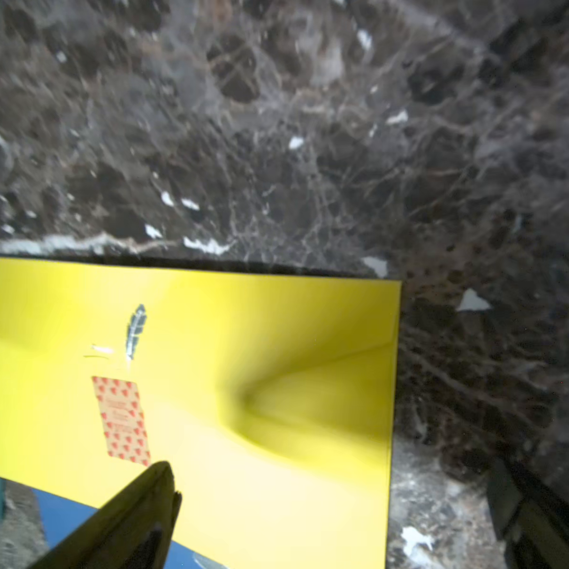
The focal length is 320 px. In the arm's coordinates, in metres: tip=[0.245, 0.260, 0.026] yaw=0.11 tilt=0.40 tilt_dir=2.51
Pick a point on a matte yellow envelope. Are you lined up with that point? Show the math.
Matte yellow envelope: pixel (249, 394)
Spot straight below the gripper: (345, 444)
Gap right in the picture ≈ -0.036 m
Gap up in the picture ≈ 0.012 m
Picture right, in the arm's axes = (cos(yaw), sin(yaw)) = (cos(0.11), sin(0.11)) = (0.994, 0.110)
Picture up, in the arm's axes = (-sin(yaw), cos(yaw)) = (-0.110, 0.994)
Move = gap right * picture right + gap up * picture up = -0.036 * (0.994, 0.110) + 0.012 * (-0.110, 0.994) = (-0.037, 0.008) m
Goal = tip + move = (0.245, 0.260) + (-0.037, 0.008) = (0.208, 0.268) m
Length of the move = sqrt((-0.037)^2 + 0.008^2) = 0.038 m
Lined up (within 0.02 m)? 0.038 >= 0.02, so no
